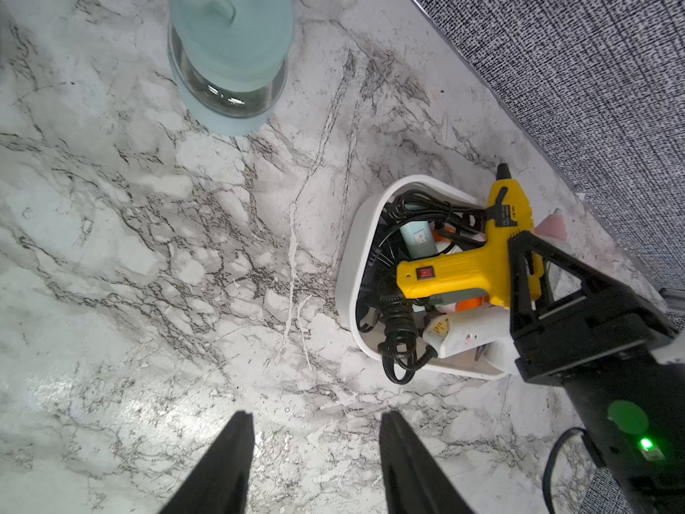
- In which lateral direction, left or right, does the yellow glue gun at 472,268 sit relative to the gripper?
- right
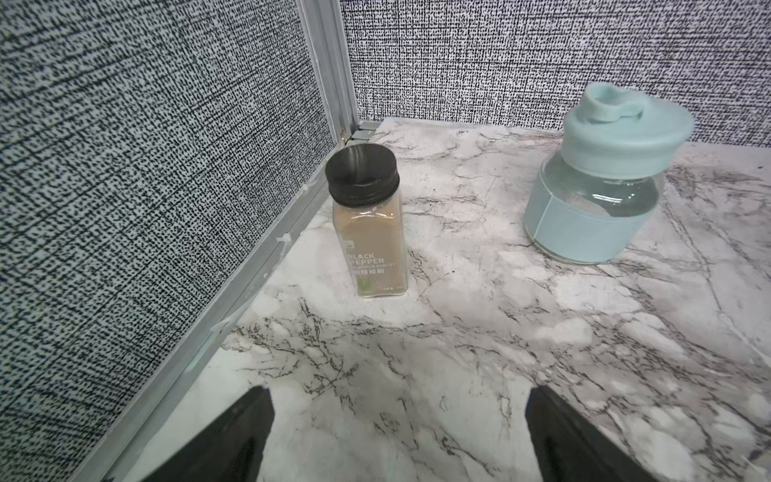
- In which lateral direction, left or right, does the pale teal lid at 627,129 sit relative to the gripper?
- right
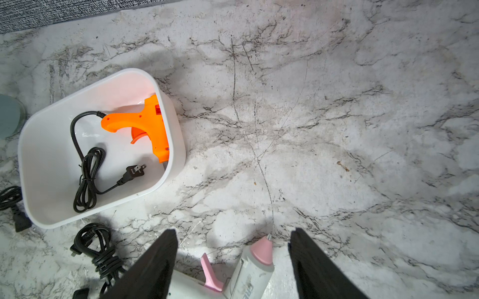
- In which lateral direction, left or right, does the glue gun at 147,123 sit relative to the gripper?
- left
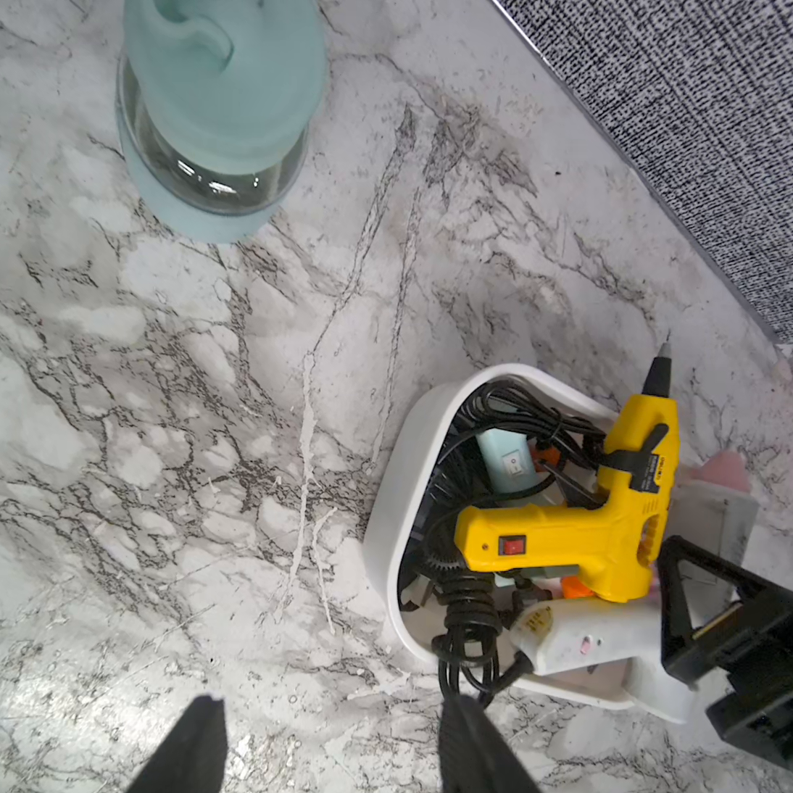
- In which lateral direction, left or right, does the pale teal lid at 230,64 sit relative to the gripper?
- left
